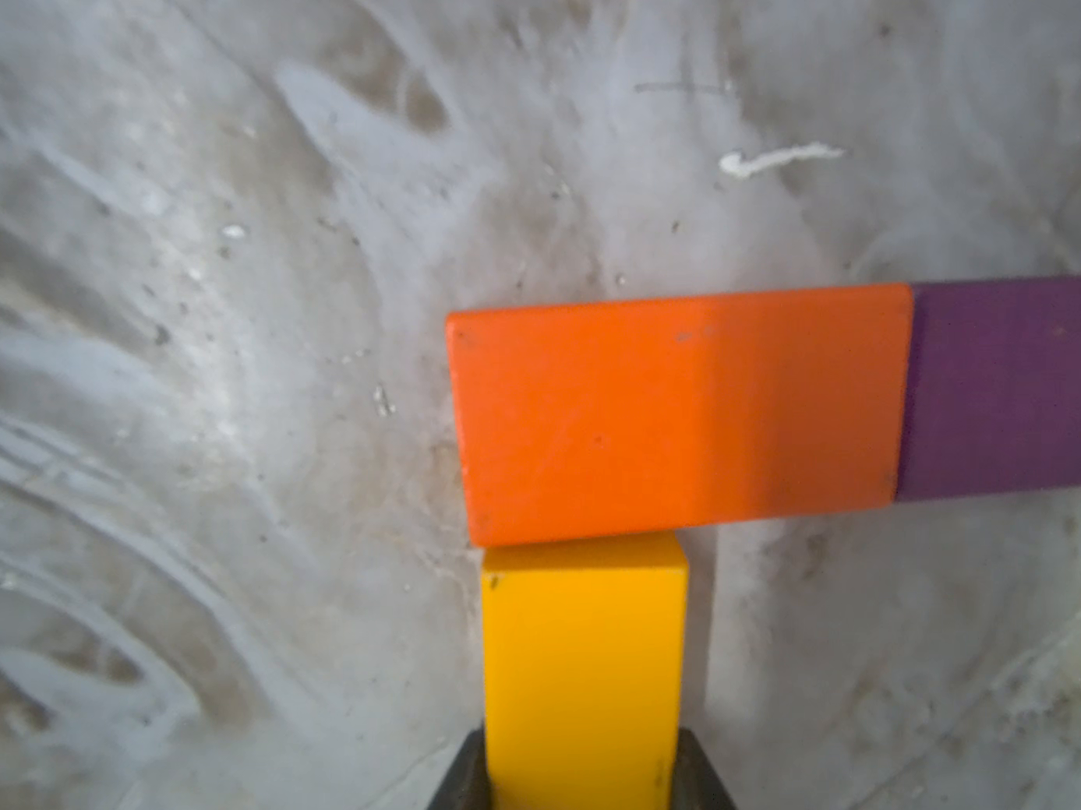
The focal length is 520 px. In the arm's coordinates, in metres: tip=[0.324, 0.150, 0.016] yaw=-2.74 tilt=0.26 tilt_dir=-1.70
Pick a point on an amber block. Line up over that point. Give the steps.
Amber block: pixel (583, 643)
Going straight down, the gripper lands at: (585, 757)
Offset right in the image ~ -0.002 m
Offset up in the image ~ 0.030 m
Image right, in the arm's axes = (cos(yaw), sin(yaw)) = (cos(-2.74), sin(-2.74)) = (-0.920, -0.391)
Image up, in the arm's axes = (-sin(yaw), cos(yaw)) = (0.391, -0.920)
Move = offset right * image right + offset up * image up = -0.002 * (-0.920, -0.391) + 0.030 * (0.391, -0.920) = (0.014, -0.027) m
Target = tip + move = (0.324, 0.150) + (0.014, -0.027) = (0.338, 0.123) m
Distance to move = sqrt(0.014**2 + (-0.027)**2) = 0.030 m
Lined up to begin with (within 0.02 m)? 0.030 >= 0.02, so no
